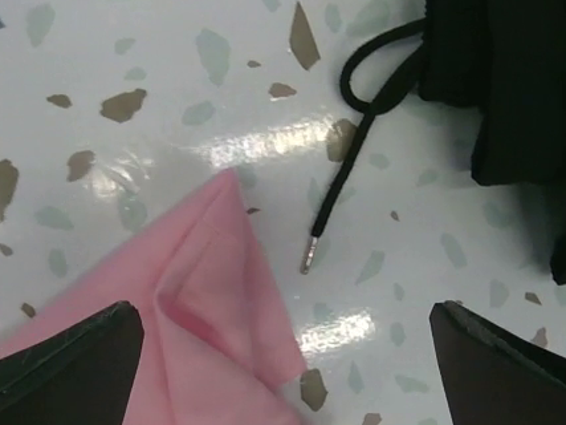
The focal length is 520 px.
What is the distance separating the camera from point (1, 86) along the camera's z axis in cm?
20.2

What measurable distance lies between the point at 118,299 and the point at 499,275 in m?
0.177

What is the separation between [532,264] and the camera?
0.254 metres

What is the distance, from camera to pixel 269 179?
0.225 metres

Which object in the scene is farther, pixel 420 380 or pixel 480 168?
pixel 420 380

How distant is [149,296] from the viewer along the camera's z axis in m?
0.216

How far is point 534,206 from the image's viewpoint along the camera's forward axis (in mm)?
252

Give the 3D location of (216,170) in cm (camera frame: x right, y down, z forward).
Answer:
(-2.8, -1.7, 22.1)

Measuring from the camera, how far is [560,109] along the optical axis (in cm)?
19.3

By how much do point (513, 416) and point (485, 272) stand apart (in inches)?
6.48

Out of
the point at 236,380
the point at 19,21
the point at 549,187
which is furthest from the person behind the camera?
the point at 549,187

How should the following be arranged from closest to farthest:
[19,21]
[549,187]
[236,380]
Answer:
1. [19,21]
2. [236,380]
3. [549,187]

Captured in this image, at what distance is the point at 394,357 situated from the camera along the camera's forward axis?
0.241m

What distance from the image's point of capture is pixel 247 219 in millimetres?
224

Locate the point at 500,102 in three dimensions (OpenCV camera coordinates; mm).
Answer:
(81, -40, 196)

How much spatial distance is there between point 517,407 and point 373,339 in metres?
0.148

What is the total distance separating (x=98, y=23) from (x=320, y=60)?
0.295 feet

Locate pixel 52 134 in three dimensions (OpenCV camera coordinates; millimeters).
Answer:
(-90, -30, 207)

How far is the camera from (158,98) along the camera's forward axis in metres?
0.214

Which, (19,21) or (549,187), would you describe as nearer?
(19,21)

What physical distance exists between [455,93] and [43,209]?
6.80 inches

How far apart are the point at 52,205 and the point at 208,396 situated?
0.339 ft
